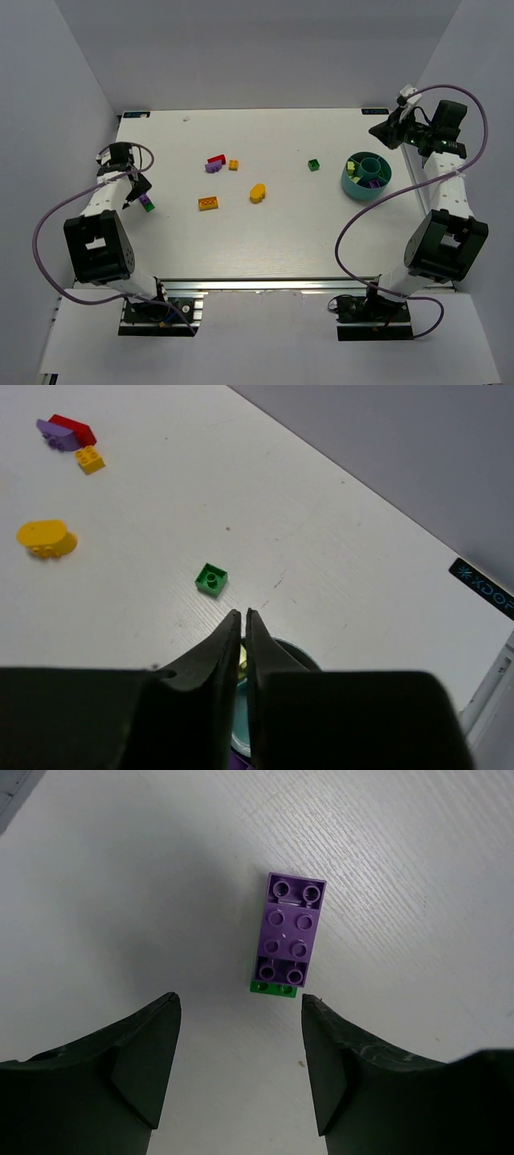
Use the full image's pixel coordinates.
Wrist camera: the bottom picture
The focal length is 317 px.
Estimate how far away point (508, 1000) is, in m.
0.221
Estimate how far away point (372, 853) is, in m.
0.192
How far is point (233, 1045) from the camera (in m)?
0.238
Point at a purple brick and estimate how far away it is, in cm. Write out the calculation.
Pixel: (289, 934)
Edges: (281, 983), (298, 877)
Span in pixels = sqrt((298 - 281)^2 + (983 - 877)^2) = 107 px
Actual span: about 6.2 cm
Distance from the camera = focal length * actual span / span in pixels = 317 * 6.2 / 107 = 18.4 cm
